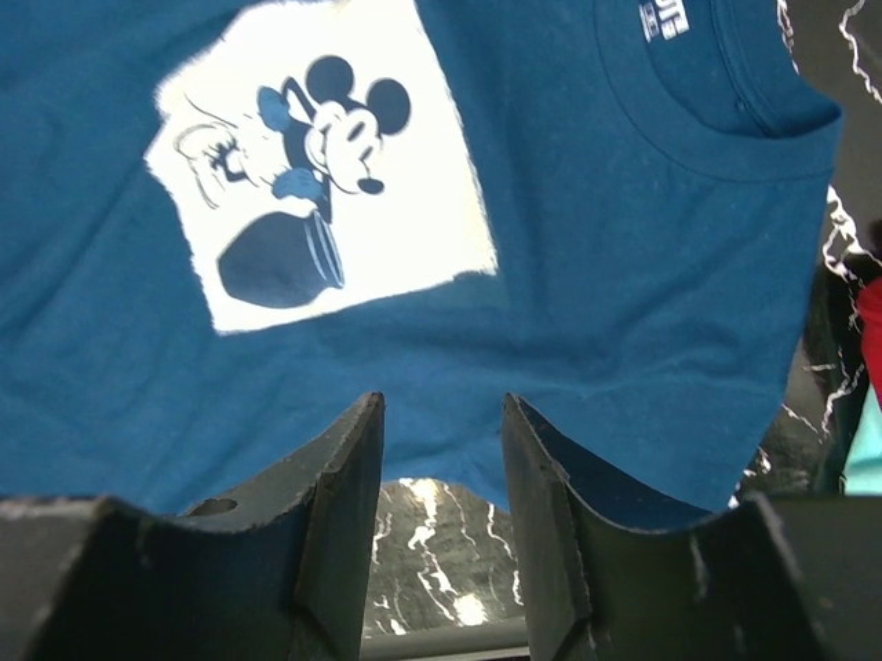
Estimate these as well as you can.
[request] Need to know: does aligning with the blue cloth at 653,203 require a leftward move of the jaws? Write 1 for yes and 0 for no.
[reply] 0
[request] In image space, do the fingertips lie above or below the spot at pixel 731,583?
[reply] above
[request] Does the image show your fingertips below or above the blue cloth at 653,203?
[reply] below
